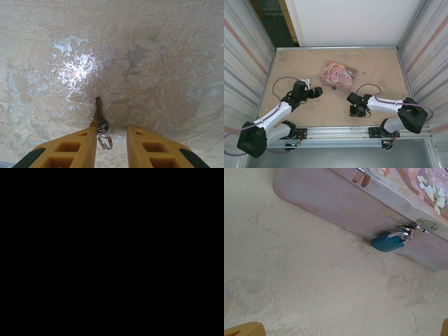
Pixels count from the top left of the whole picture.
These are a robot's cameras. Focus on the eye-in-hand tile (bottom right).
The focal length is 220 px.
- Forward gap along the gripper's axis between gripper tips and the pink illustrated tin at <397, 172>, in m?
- 0.110 m
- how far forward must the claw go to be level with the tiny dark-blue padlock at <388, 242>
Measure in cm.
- 13.1 cm
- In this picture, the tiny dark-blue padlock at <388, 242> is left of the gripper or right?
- right
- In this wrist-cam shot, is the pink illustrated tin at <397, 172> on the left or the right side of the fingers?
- right
